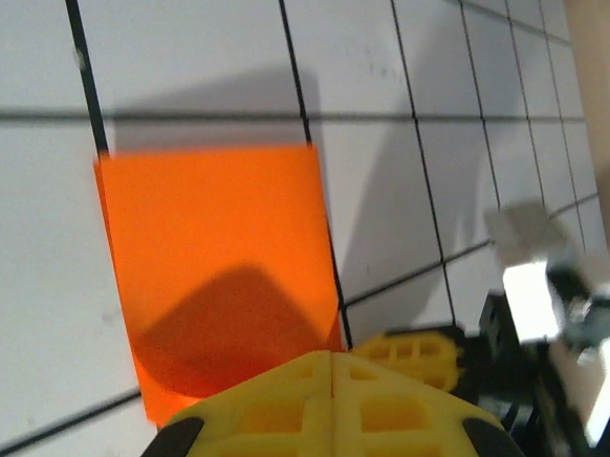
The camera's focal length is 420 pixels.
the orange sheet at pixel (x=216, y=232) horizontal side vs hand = Left
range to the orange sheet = 7 inches
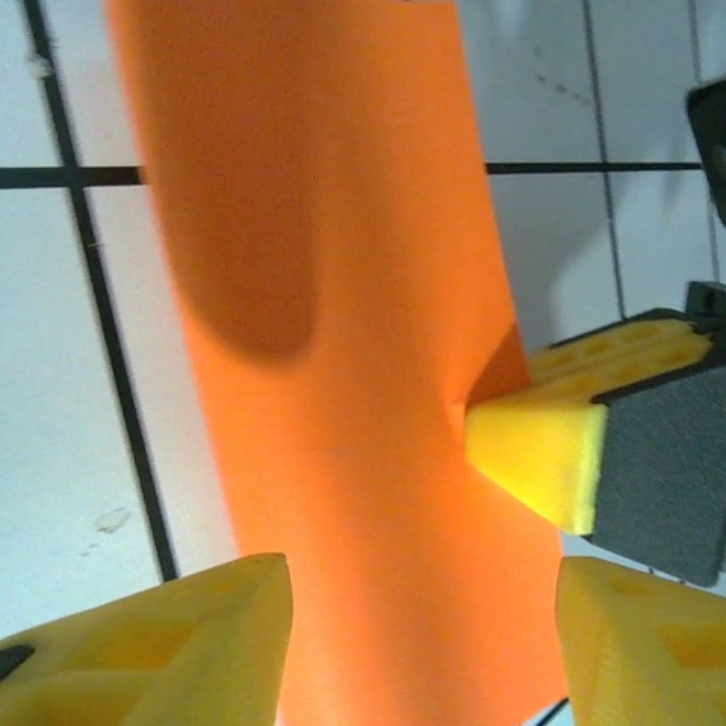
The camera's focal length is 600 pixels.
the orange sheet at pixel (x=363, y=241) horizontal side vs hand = Left
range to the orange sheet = 5 inches
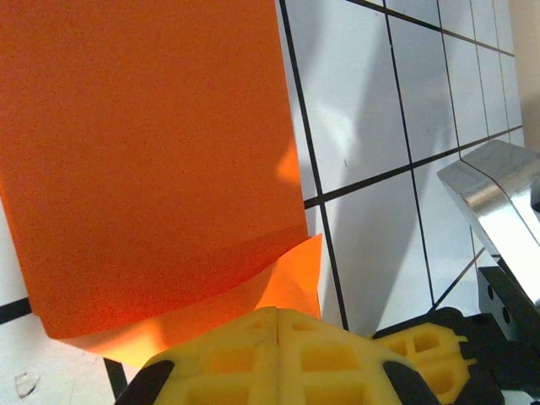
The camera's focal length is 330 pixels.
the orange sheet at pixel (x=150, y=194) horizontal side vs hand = Left
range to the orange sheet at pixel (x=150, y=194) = 4 inches
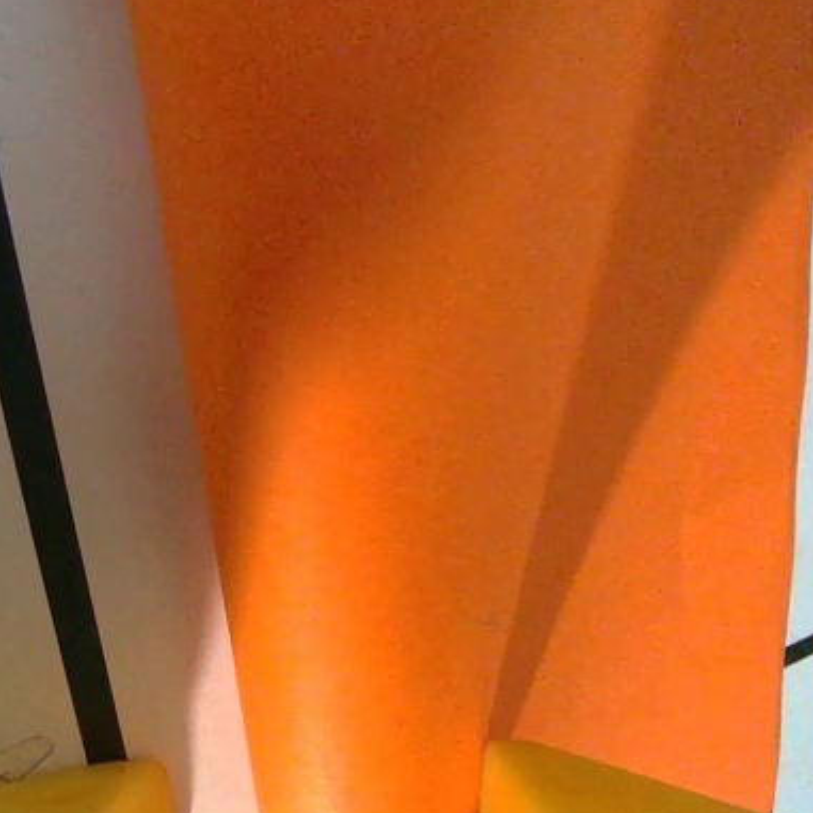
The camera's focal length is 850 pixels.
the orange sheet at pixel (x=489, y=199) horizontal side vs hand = Right
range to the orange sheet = 3 inches
